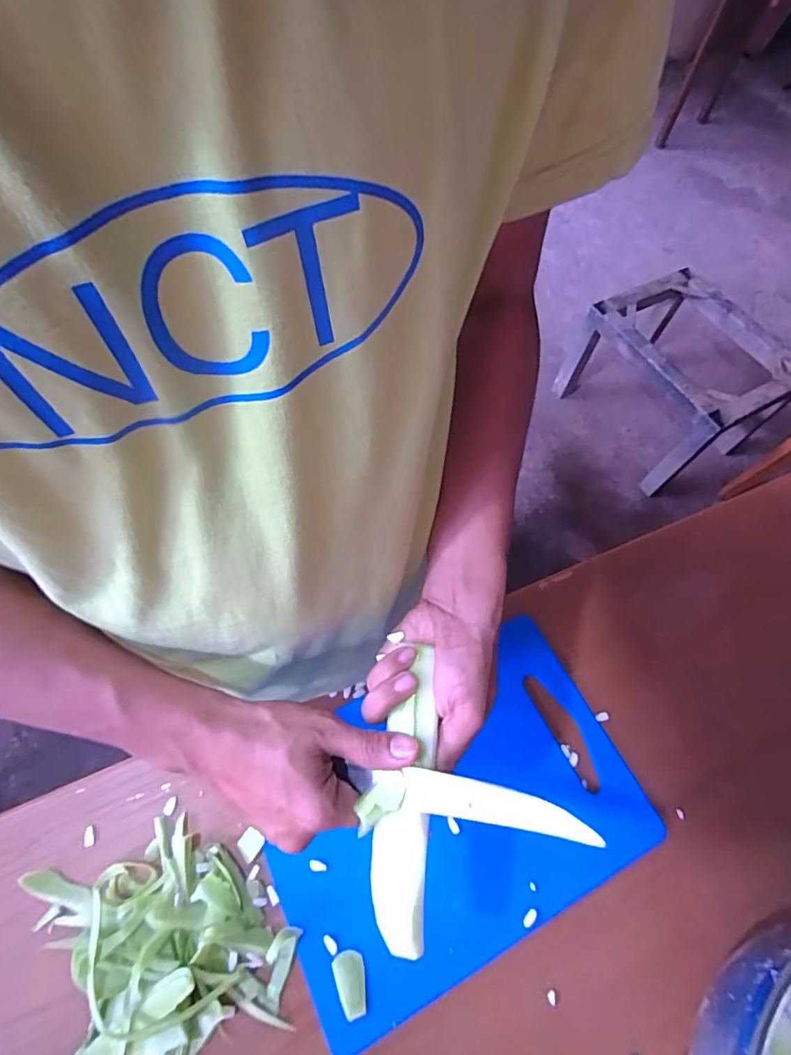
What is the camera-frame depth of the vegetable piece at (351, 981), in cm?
41.7
